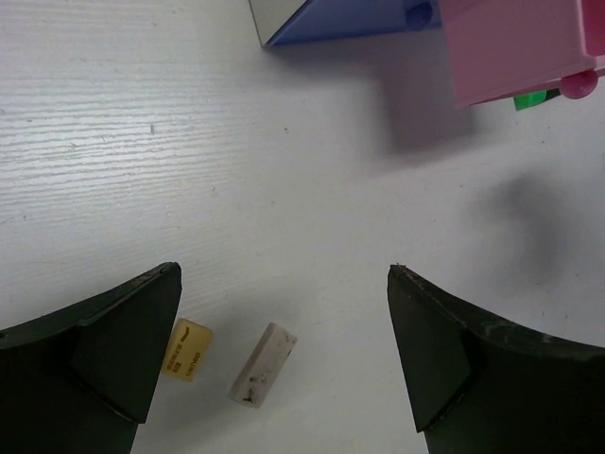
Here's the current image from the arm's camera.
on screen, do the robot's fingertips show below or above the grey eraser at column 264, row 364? Above
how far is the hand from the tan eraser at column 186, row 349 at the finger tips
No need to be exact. 4 inches
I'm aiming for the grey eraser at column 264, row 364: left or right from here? Left
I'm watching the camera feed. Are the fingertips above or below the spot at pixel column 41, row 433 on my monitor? Above
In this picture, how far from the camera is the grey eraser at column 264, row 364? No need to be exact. 10 inches
